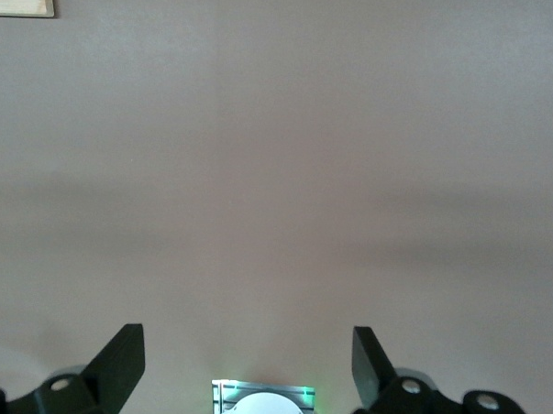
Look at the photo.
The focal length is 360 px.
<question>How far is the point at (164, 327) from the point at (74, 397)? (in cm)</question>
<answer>59.0 centimetres.</answer>
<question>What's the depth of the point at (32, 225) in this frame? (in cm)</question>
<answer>60.5 centimetres.</answer>
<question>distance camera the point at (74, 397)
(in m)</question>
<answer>0.100 metres.</answer>
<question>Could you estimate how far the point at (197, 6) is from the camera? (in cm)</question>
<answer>48.9 centimetres.</answer>
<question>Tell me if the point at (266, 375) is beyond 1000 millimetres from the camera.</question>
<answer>No.</answer>
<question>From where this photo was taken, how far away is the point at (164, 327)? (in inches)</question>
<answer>25.5 inches.</answer>
